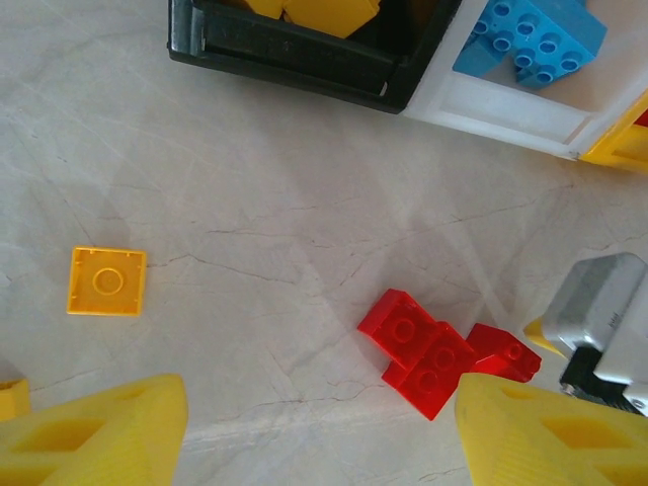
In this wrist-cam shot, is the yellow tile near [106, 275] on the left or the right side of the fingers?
left

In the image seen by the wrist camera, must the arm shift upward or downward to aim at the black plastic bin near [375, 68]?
up

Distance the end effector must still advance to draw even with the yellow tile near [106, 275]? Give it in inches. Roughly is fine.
4

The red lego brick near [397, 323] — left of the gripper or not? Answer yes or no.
No.

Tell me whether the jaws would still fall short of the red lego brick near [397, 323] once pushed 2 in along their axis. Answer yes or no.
Yes.

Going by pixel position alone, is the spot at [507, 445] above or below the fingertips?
Below.

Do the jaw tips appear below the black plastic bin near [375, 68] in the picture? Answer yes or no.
Yes.

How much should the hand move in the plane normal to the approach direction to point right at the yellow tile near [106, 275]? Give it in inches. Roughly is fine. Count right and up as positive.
[-4, -1]

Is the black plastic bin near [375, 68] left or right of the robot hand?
right

